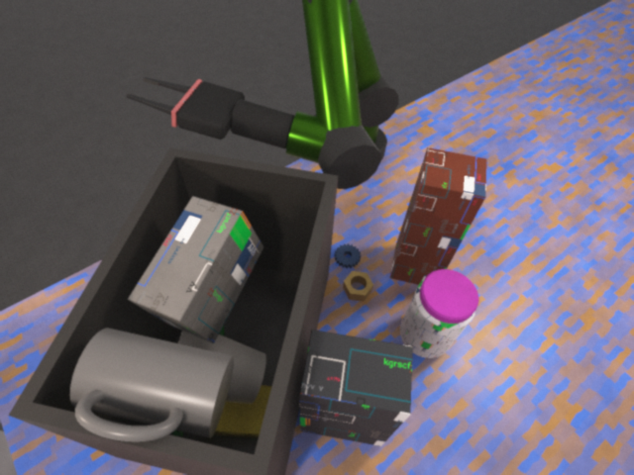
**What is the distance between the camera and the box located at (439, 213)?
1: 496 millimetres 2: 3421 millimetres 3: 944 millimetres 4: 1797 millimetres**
1

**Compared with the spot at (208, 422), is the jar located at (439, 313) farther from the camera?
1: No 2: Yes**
2

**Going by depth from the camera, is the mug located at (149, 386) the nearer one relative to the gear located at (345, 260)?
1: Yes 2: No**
1

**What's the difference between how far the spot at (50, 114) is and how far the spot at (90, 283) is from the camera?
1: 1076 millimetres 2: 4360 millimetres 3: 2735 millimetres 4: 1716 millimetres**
4

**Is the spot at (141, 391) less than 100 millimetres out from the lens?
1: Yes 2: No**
2

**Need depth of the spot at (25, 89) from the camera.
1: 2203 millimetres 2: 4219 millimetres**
1

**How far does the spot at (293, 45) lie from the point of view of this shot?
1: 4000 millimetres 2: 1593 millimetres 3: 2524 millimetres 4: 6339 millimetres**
3

